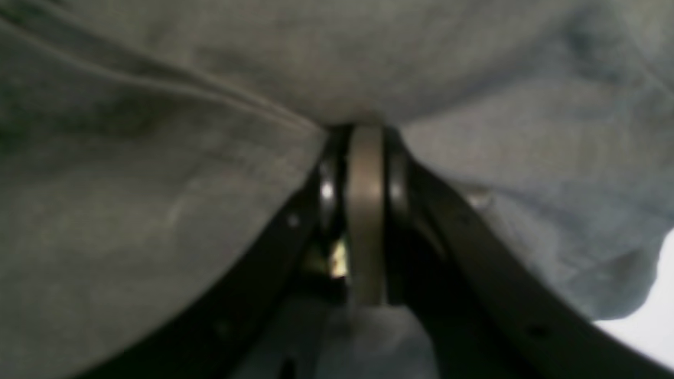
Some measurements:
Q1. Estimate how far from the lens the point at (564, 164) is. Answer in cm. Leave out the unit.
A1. 12.5

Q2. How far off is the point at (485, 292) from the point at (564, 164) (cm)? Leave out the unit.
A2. 8.1

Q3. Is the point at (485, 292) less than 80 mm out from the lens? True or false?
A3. True.

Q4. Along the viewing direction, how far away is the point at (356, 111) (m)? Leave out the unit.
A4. 0.113

